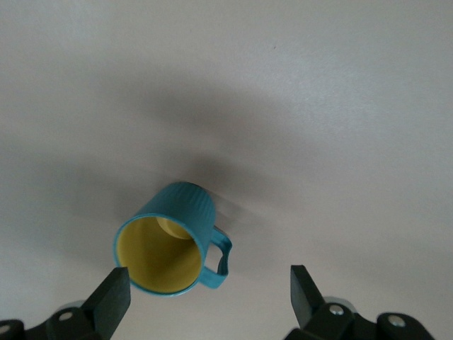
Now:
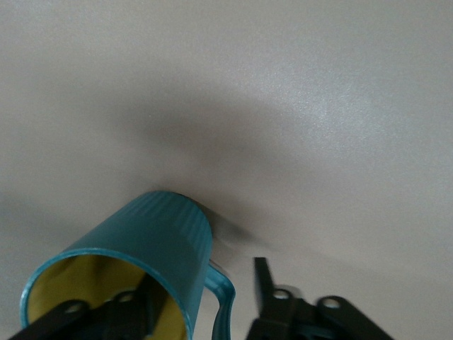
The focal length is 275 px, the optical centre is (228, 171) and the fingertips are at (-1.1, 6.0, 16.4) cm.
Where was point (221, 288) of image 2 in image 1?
[222, 243]
